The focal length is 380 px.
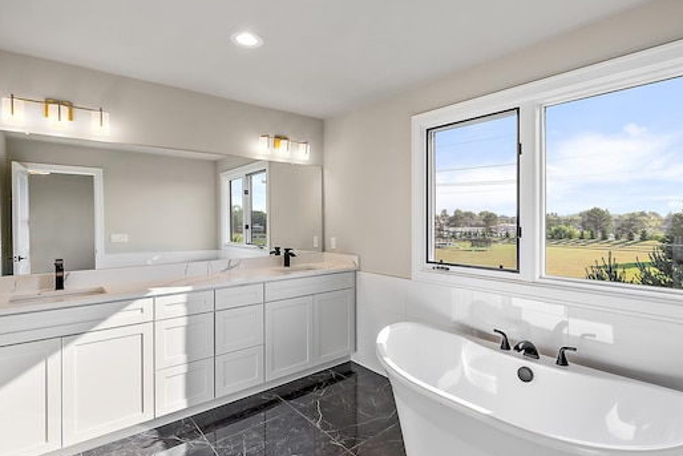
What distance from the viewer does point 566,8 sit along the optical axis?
1.97 meters

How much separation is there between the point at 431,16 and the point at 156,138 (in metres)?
2.27

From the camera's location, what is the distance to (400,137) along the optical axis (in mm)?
3290

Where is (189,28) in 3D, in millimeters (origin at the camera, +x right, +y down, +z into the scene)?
(-873, -1150, 2232)

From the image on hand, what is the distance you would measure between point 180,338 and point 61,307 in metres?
0.72

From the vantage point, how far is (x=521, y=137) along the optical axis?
2.50m

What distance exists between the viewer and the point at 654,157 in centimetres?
199

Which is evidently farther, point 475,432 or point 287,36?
point 287,36

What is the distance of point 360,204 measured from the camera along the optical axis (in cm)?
368

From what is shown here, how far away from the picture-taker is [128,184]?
3.01m

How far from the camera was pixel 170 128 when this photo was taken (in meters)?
3.18

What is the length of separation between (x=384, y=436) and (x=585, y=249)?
1.71m

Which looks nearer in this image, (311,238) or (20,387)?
(20,387)

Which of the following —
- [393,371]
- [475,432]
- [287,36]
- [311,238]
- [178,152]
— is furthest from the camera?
[311,238]

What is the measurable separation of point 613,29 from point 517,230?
4.11ft

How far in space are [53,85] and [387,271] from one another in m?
2.84

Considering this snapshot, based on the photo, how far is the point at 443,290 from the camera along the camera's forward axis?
293 centimetres

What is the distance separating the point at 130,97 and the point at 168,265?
4.35ft

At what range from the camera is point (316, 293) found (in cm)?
345

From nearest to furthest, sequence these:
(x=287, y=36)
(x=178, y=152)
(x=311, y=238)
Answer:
(x=287, y=36)
(x=178, y=152)
(x=311, y=238)

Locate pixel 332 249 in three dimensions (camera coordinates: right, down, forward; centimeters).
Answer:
(-8, 22, 401)

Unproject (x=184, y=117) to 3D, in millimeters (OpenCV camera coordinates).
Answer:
(-1310, -923, 3243)

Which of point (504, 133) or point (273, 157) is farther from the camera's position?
point (273, 157)
